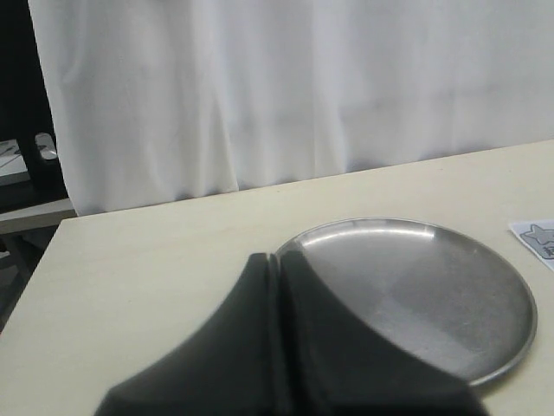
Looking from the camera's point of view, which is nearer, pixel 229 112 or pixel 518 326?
pixel 518 326

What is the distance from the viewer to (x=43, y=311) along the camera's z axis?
0.46 meters

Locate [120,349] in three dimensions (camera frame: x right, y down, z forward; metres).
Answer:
(-0.142, 0.148, 0.396)

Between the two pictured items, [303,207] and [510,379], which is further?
[303,207]

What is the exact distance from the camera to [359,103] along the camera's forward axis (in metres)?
0.68

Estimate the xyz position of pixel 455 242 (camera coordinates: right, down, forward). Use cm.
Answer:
(20.4, 6.0, 48.4)

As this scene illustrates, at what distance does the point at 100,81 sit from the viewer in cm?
59.1

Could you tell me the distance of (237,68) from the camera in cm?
61.8

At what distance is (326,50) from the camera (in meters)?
0.63

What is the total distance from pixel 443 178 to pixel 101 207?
0.54 metres

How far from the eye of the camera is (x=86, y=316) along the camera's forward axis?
44.6 cm

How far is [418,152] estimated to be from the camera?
29.13 inches

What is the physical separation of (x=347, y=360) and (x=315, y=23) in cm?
60.4

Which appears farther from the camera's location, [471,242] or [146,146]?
[146,146]

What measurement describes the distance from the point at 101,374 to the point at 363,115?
1.692 feet

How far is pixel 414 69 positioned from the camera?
66.8cm

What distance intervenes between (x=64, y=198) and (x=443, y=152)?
0.66 m

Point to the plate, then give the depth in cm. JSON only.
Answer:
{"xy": [433, 286], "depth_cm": 42.5}
